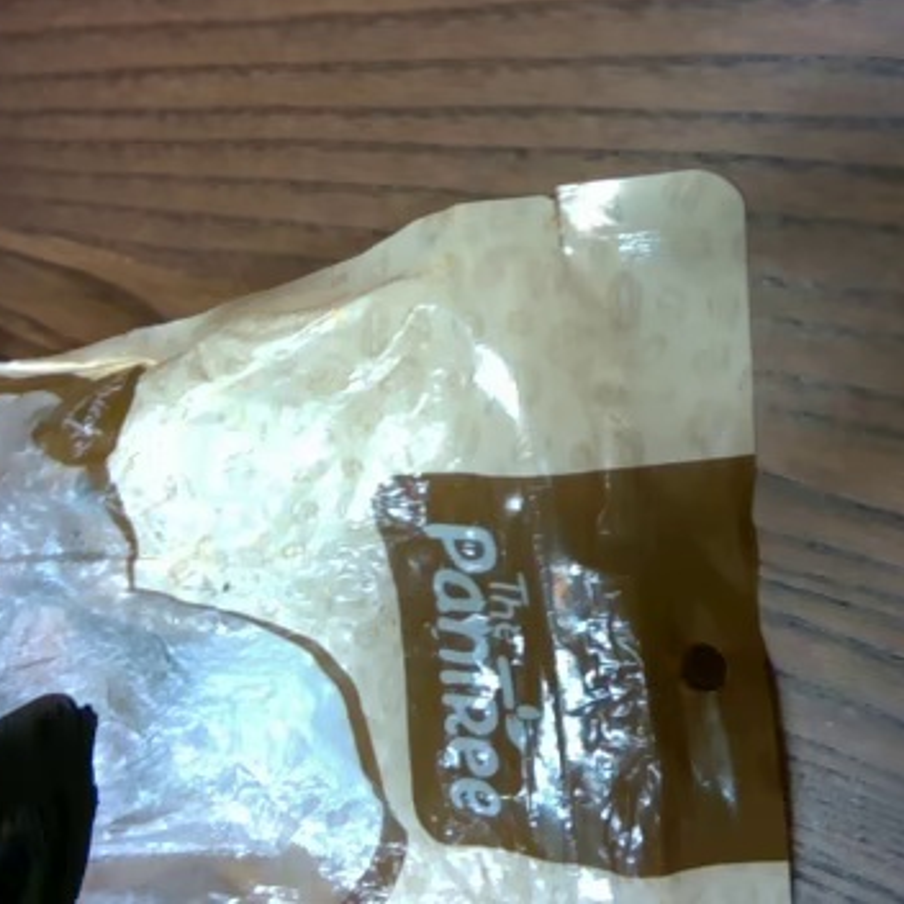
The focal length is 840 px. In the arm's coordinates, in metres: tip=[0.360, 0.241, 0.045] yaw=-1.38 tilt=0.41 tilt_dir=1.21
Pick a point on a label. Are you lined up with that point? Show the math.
Label: at (597, 753)
Spot straight below the gripper: (622, 604)
Offset right in the image ≈ -0.003 m
Offset up in the image ≈ -0.026 m
Image right, in the arm's axes = (cos(yaw), sin(yaw)) = (cos(-1.38), sin(-1.38)) = (0.190, -0.982)
Image up, in the arm's axes = (-sin(yaw), cos(yaw)) = (0.982, 0.190)
Move = offset right × image right + offset up × image up = -0.003 × (0.190, -0.982) + (-0.026) × (0.982, 0.190) = (-0.026, -0.002) m
New position = tip + move = (0.360, 0.241) + (-0.026, -0.002) = (0.334, 0.239) m
Distance to move = √((-0.026)² + (-0.002)²) = 0.026 m
Lined up (within 0.02 m)? 0.026 ≥ 0.02, so no
